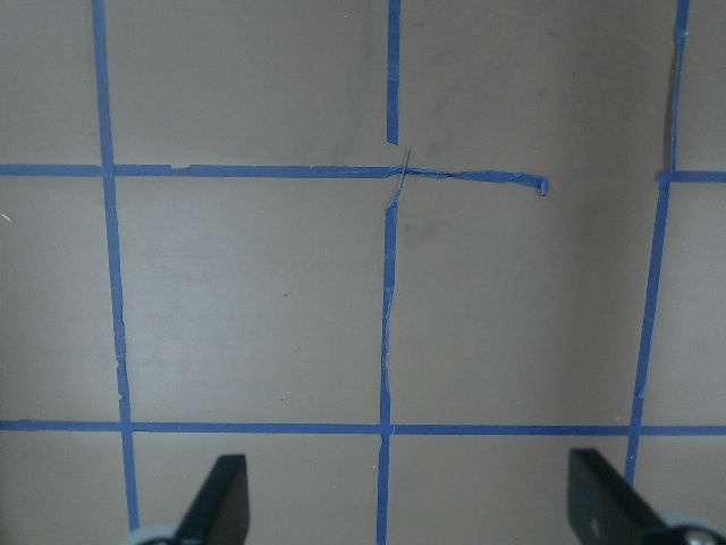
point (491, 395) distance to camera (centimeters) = 49.5
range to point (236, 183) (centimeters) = 45.6
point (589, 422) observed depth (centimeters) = 50.1
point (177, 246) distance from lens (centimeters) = 46.6
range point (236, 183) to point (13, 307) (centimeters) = 23.6
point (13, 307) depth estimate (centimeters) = 47.6
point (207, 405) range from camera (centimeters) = 49.5
